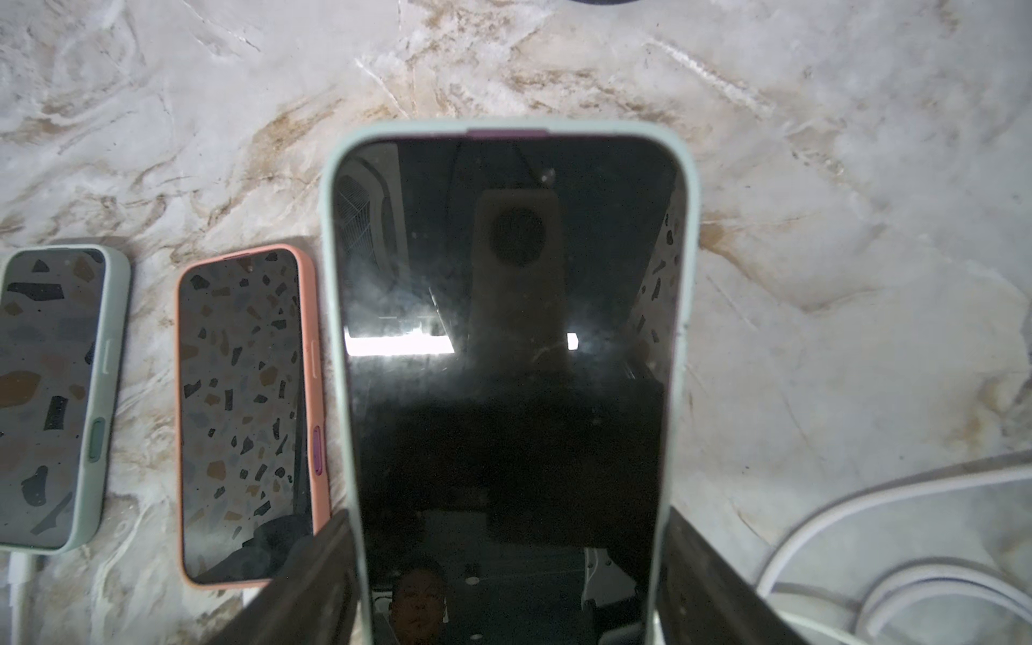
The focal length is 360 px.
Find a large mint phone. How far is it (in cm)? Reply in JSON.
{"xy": [510, 238], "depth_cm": 7.7}
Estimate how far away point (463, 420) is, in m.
0.08
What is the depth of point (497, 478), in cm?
8.5
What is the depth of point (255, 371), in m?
0.18
